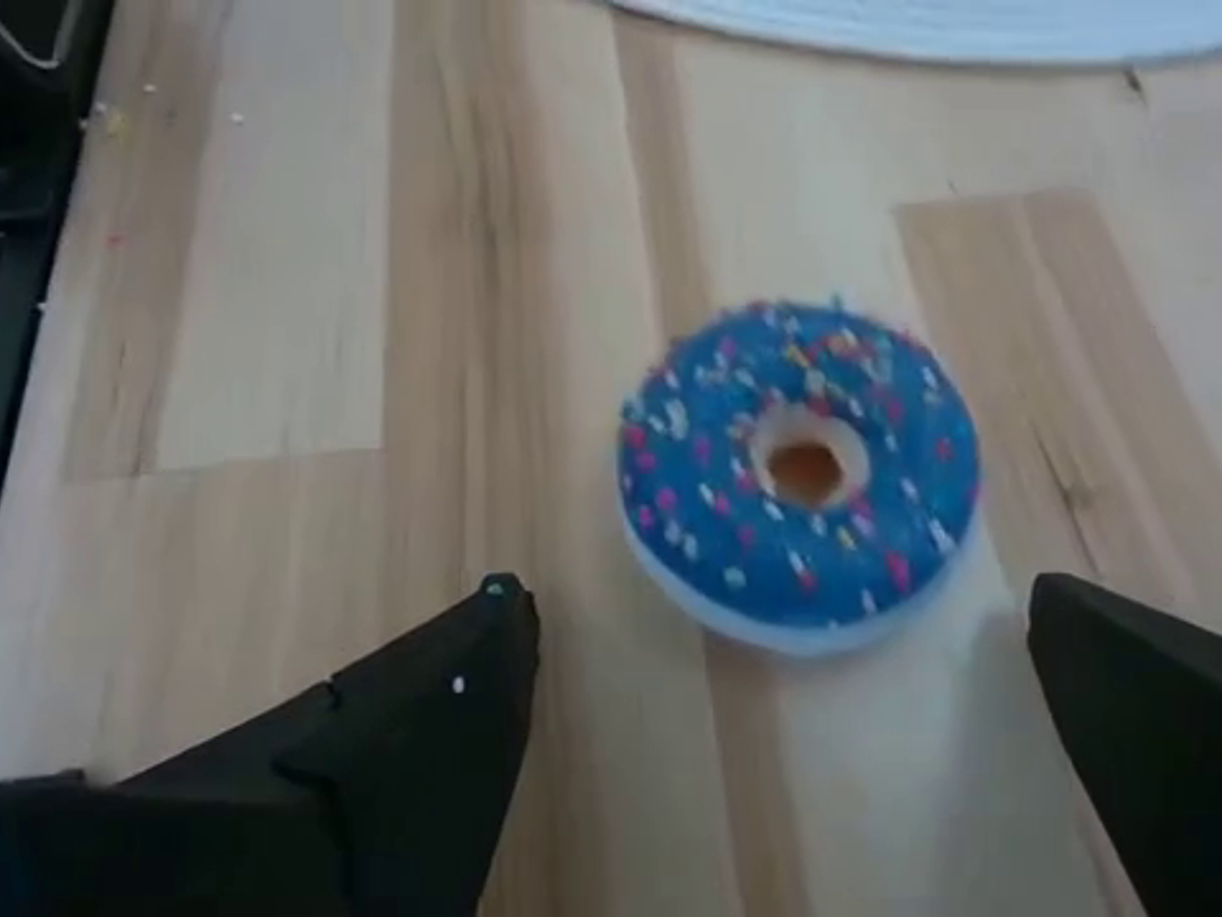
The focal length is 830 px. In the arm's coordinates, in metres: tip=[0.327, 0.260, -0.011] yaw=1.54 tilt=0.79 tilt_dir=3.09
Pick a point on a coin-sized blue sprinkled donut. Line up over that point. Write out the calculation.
Coin-sized blue sprinkled donut: pixel (800, 477)
Where the gripper would land: (785, 603)
Offset right in the picture ≈ 0.001 m
Offset up in the picture ≈ 0.012 m
Picture right, in the arm's axes = (cos(yaw), sin(yaw)) = (cos(1.54), sin(1.54)) = (0.031, 1.000)
Picture up, in the arm's axes = (-sin(yaw), cos(yaw)) = (-1.000, 0.031)
Move = offset right × picture right + offset up × picture up = 0.001 × (0.031, 1.000) + 0.012 × (-1.000, 0.031) = (-0.012, 0.001) m
Target = tip + move = (0.327, 0.260) + (-0.012, 0.001) = (0.315, 0.261) m
Length of the move = √((-0.012)² + 0.001²) = 0.012 m
Already lined up (within 0.02 m)? 0.012 < 0.02, so yes
